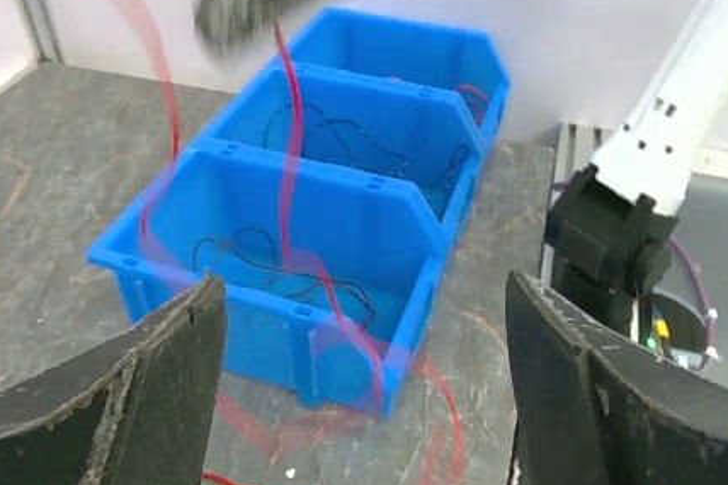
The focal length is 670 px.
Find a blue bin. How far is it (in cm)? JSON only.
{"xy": [453, 60], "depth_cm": 77.5}
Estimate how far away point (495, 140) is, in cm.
78.2
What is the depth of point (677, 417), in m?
0.073
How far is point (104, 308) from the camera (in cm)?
58.7
